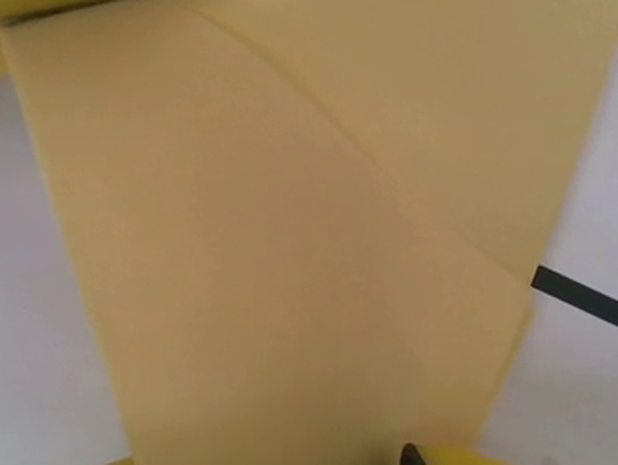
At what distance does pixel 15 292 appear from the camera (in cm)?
11.6

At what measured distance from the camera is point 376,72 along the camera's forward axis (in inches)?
4.61

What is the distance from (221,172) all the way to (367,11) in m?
0.039

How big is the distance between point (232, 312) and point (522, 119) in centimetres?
6.0

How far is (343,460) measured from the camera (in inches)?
4.07

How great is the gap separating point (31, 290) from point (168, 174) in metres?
0.036

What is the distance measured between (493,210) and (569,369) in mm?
28

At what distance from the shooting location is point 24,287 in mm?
117

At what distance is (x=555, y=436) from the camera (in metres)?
0.114

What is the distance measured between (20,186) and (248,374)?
53 mm

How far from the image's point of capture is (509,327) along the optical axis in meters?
0.117

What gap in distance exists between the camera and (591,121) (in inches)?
4.94

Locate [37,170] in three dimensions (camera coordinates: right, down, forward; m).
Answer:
(-0.046, -0.011, 0.121)

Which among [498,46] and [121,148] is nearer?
[121,148]

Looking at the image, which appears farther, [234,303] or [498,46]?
[498,46]

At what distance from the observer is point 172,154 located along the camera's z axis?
99 millimetres

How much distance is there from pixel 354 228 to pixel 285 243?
0.039 feet

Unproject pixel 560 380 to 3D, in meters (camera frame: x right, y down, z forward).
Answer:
(0.040, 0.023, 0.116)

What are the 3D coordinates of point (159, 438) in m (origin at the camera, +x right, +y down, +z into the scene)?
(-0.020, 0.027, 0.094)

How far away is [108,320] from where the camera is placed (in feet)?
0.313

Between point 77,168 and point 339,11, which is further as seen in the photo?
point 339,11
